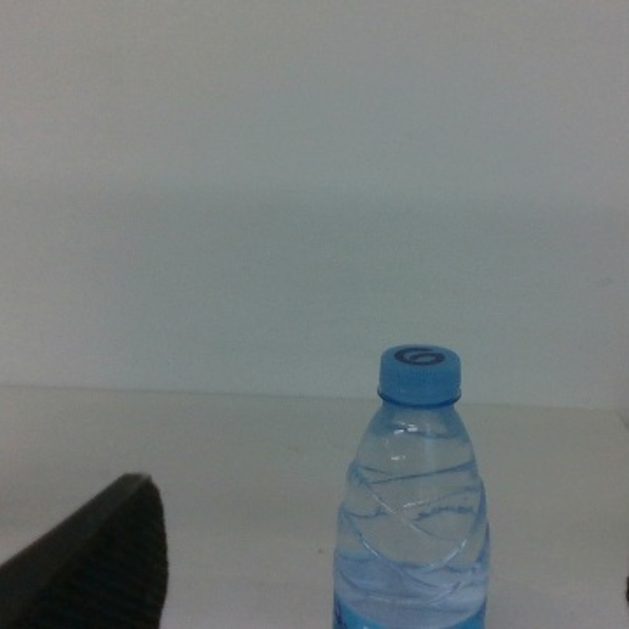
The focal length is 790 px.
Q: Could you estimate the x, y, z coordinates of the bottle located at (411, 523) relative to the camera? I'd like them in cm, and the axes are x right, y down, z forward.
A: (2.3, 7.7, 29.9)
